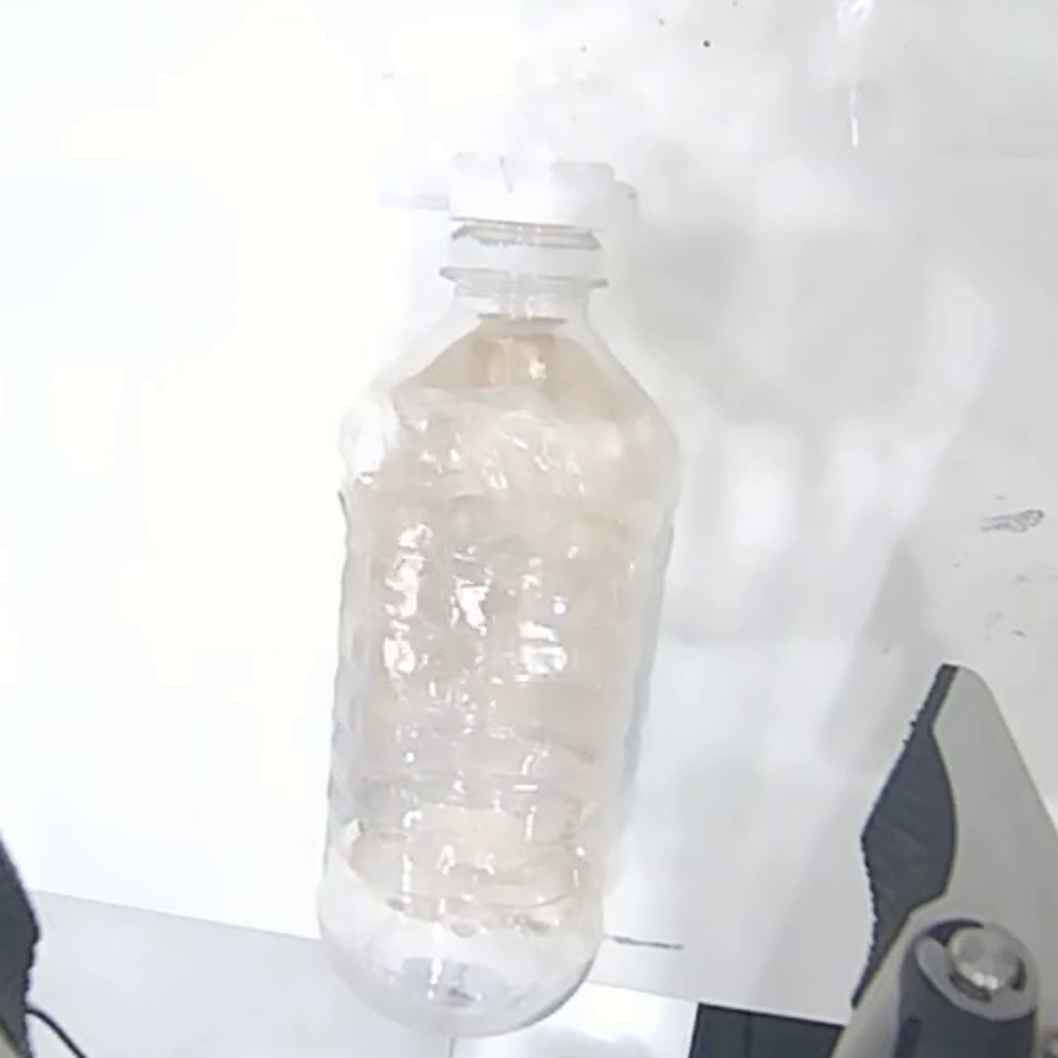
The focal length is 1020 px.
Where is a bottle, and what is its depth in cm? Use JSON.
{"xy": [513, 479], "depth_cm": 18.1}
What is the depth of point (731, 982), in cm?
28.3
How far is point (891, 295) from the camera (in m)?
0.212
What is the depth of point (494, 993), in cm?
22.0
